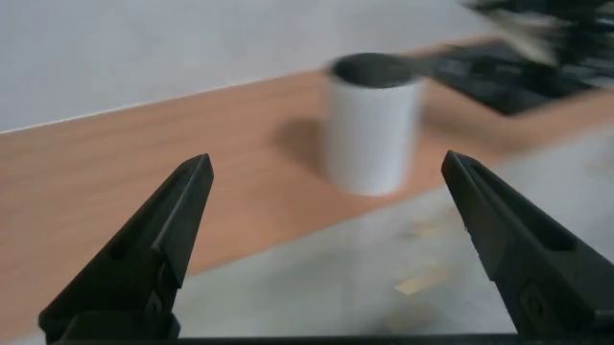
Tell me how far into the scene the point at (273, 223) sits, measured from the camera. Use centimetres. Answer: Approximately 47.8 centimetres
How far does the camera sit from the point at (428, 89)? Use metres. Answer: Approximately 0.789 metres
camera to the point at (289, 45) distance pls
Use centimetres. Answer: Approximately 86.9 centimetres
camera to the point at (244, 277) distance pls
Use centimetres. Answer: Approximately 47.9 centimetres
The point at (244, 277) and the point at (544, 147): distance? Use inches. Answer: Approximately 24.5 inches
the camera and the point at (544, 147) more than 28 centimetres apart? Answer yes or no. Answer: Yes
